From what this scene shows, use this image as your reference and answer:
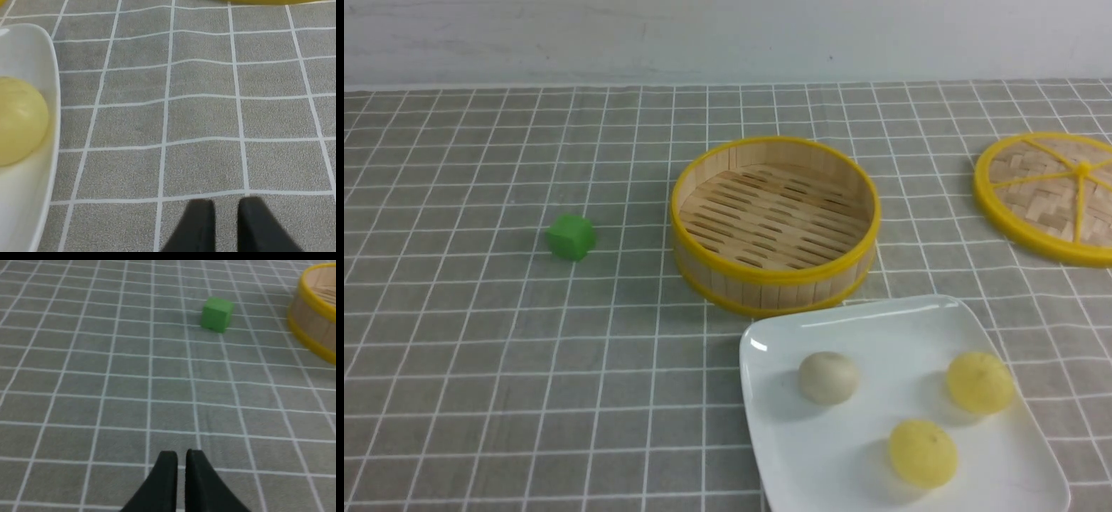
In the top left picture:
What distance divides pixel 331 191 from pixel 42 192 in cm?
15.5

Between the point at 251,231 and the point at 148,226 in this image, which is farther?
the point at 148,226

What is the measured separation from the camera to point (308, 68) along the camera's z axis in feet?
1.121

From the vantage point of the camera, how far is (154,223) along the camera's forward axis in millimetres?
262

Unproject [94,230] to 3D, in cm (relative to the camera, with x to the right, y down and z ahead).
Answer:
(-3.9, 5.5, 26.3)

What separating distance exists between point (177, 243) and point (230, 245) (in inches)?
6.30

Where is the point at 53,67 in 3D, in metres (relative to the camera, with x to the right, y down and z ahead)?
(-0.077, -0.040, 0.333)

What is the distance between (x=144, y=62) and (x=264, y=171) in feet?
0.453

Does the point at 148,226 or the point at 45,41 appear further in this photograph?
the point at 45,41

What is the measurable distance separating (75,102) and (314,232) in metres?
0.184

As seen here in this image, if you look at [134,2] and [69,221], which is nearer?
[69,221]

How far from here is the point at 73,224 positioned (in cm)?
26.7

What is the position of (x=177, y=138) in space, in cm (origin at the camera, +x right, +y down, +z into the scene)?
(0.6, 0.8, 30.5)

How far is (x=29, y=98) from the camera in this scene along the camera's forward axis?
0.286 metres

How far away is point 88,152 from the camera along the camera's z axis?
0.306 metres

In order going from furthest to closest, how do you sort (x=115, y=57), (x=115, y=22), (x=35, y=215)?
(x=115, y=22) → (x=115, y=57) → (x=35, y=215)

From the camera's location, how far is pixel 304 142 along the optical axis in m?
0.290

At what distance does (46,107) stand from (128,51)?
0.105 m

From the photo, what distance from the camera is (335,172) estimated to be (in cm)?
27.1

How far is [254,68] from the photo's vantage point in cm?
34.9

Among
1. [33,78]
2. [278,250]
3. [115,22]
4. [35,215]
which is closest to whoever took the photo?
[278,250]

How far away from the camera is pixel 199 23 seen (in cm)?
39.9

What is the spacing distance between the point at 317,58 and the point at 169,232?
0.585ft
